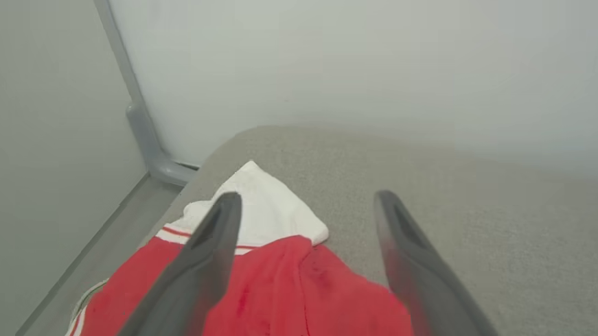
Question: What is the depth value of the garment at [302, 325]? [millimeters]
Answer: 176 millimeters.

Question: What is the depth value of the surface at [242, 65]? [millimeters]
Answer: 618 millimeters.

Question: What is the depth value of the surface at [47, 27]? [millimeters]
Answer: 519 millimeters.

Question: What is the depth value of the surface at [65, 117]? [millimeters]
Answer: 582 millimeters.

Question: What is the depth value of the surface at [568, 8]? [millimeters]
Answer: 394 millimeters.

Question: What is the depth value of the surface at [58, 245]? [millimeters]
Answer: 620 millimeters.

